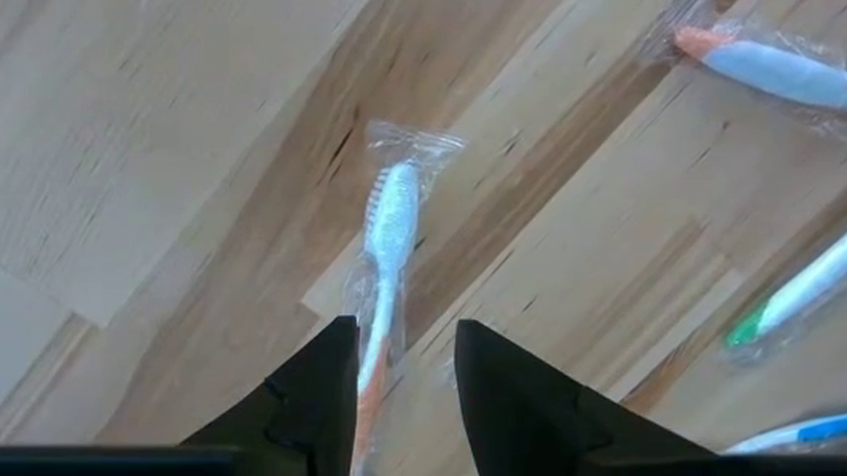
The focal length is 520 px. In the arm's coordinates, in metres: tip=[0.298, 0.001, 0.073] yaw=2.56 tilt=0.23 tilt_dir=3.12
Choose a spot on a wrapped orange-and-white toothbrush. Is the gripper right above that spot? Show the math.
Wrapped orange-and-white toothbrush: pixel (386, 265)
Where the gripper would land: (352, 272)
Error right in the picture ~ 0.011 m
Error up in the picture ~ 0.003 m
Picture right, in the arm's axes = (cos(yaw), sin(yaw)) = (cos(2.56), sin(2.56)) = (-0.836, 0.549)
Picture up, in the arm's axes = (-sin(yaw), cos(yaw)) = (-0.549, -0.836)
Move = error right * picture right + error up * picture up = 0.011 * (-0.836, 0.549) + 0.003 * (-0.549, -0.836) = (-0.011, 0.004) m
New position = tip + move = (0.298, 0.001) + (-0.011, 0.004) = (0.287, 0.005) m
Distance to move = sqrt((-0.011)**2 + 0.004**2) = 0.012 m
Lined up (within 0.02 m)? 0.012 < 0.02, so yes
